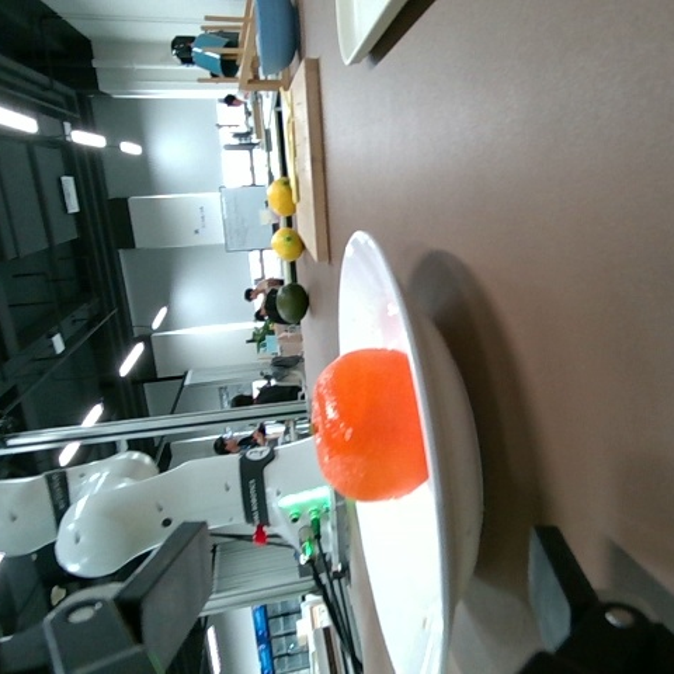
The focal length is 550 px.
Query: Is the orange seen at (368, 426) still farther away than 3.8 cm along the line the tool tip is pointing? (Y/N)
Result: Y
